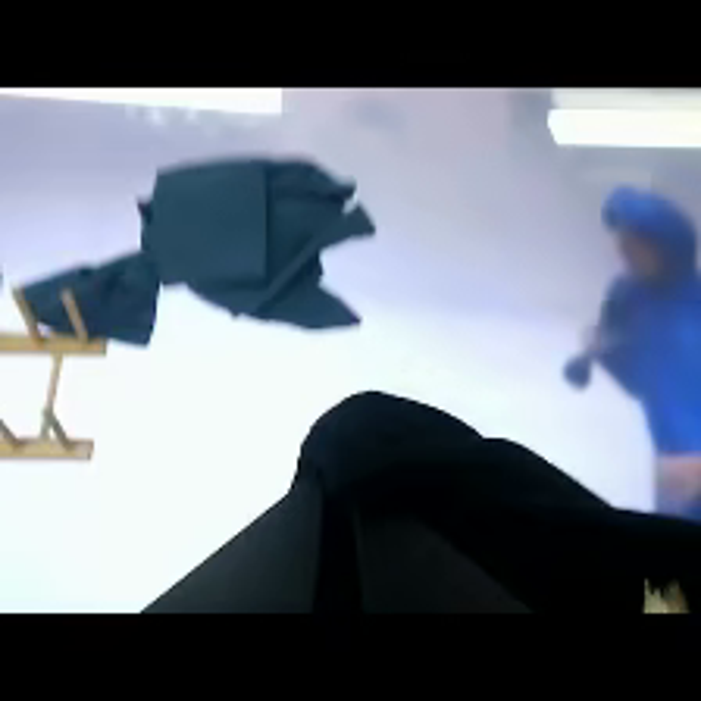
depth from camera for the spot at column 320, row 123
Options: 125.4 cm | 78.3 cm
78.3 cm
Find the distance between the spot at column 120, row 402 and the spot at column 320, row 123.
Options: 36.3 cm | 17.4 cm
36.3 cm
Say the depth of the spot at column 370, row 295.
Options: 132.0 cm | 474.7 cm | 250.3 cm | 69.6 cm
69.6 cm
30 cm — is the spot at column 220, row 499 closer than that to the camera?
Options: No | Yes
No
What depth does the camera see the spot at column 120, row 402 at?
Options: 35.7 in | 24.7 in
24.7 in
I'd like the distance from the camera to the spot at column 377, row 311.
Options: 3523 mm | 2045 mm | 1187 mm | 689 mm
689 mm
